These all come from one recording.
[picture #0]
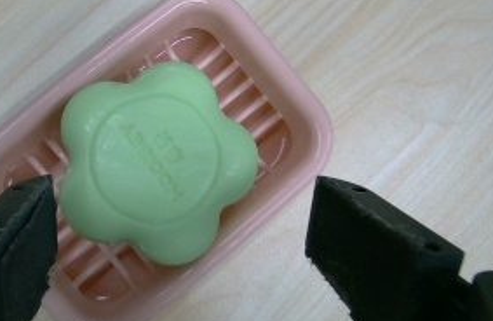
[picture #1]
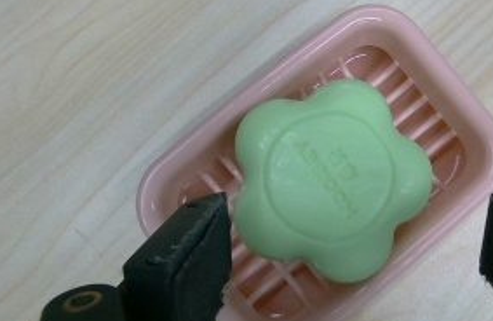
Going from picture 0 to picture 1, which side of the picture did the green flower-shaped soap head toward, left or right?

right

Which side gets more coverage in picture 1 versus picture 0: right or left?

left

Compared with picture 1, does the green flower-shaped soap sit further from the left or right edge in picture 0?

right

